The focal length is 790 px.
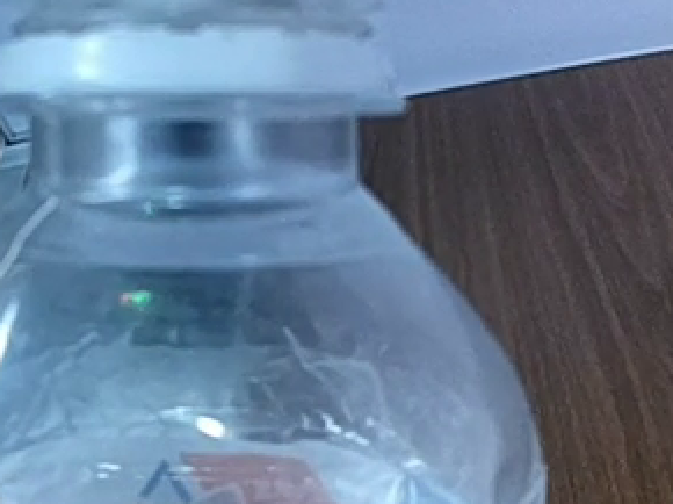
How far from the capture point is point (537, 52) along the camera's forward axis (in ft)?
2.265

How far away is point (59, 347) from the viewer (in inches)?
2.62

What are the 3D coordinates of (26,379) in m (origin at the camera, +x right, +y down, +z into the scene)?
(-0.027, 0.012, 0.066)

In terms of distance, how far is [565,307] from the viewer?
1.590 ft

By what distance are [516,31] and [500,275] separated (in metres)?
0.271

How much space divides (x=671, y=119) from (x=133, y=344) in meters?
0.598

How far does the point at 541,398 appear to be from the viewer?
443 millimetres

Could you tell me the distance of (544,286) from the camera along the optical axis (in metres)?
0.500

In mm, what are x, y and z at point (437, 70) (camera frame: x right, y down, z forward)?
(94, -162, 702)

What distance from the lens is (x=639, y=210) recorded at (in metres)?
0.526

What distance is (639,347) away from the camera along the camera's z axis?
45.1cm

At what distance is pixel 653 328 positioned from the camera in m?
0.458

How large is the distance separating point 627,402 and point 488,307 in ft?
0.366

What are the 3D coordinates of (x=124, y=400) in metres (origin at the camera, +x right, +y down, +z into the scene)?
(-0.018, 0.013, 0.066)

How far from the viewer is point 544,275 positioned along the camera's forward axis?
1.662 feet

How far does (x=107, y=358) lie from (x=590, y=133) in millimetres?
577
